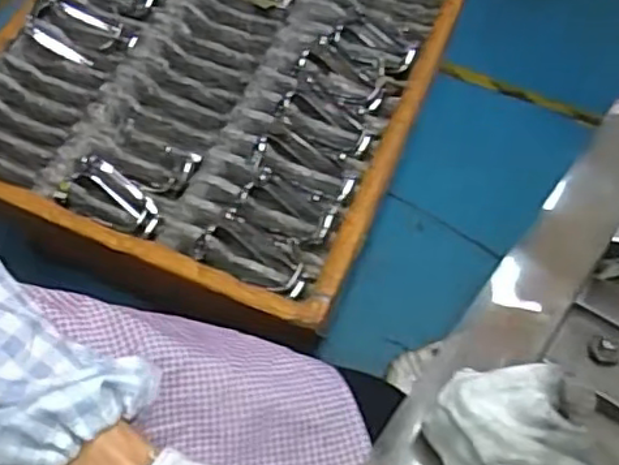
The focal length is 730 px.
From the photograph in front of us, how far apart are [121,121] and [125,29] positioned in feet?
0.501

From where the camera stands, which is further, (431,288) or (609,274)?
(431,288)

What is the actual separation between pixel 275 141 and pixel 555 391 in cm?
53.0

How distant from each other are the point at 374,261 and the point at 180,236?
69.5 cm

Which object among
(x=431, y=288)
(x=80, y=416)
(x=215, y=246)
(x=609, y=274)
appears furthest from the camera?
(x=431, y=288)

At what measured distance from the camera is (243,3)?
39.67 inches

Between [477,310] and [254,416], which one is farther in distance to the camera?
[254,416]

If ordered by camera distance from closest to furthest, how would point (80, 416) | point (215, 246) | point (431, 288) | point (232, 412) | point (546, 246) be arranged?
point (80, 416) < point (546, 246) < point (232, 412) < point (215, 246) < point (431, 288)

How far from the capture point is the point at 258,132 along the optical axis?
2.869 ft

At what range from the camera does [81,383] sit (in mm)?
336

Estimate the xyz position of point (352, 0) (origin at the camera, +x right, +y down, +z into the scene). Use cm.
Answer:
(5.9, -31.8, 99.0)

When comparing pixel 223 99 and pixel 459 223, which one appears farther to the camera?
pixel 459 223

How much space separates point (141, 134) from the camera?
0.893 meters

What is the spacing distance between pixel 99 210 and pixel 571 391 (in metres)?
0.582

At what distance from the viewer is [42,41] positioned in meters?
0.950

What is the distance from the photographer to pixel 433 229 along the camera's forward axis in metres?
1.455

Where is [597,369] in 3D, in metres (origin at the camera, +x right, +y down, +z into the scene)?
(0.162, 0.076, 0.449)

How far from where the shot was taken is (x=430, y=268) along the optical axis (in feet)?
4.617

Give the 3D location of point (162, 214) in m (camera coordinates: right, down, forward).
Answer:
(-0.171, -0.021, 0.835)

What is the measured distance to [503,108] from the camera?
159.2cm

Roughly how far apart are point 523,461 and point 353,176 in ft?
1.690

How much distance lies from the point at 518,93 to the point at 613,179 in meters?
1.161

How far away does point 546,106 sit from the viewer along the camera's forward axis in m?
1.599
